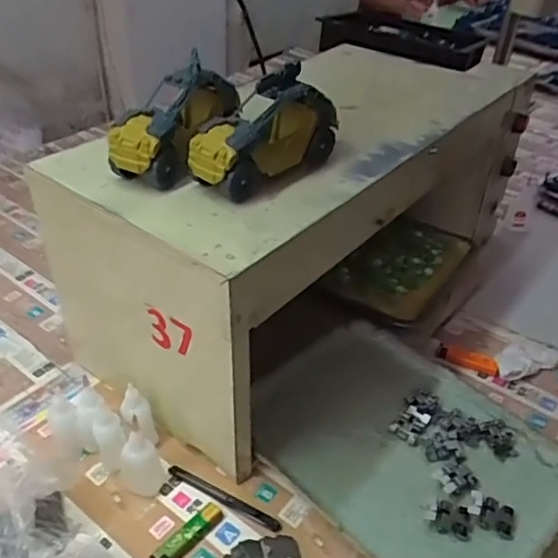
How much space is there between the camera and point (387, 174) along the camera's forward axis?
0.61 meters

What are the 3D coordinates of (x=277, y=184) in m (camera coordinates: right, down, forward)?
(-0.001, -0.090, 0.570)

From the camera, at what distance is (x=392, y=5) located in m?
2.00

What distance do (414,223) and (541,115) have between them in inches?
25.41

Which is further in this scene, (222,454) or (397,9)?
(397,9)

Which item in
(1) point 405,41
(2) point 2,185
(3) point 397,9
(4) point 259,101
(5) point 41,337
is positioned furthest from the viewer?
(3) point 397,9

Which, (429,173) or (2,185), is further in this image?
(2,185)

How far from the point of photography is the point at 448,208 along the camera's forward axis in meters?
0.95

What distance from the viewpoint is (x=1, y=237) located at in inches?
38.42

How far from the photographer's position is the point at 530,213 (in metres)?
1.04

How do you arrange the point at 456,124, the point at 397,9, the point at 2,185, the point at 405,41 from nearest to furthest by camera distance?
the point at 456,124 < the point at 2,185 < the point at 405,41 < the point at 397,9

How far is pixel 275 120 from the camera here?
0.57 metres

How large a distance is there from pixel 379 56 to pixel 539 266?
420 mm

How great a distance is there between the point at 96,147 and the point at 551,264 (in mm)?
730

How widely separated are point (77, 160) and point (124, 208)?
108mm

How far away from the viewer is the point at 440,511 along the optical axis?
1.934 feet

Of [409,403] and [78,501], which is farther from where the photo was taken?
[409,403]

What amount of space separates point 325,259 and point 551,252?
1.923ft

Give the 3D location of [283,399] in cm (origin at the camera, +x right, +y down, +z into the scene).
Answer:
(0.6, 14.0, 69.5)

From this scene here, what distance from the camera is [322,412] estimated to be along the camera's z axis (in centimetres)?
68.5

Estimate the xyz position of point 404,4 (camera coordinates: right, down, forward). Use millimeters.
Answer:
(412, -899, 1956)

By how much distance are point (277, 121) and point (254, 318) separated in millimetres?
194

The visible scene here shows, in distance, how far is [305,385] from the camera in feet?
2.34
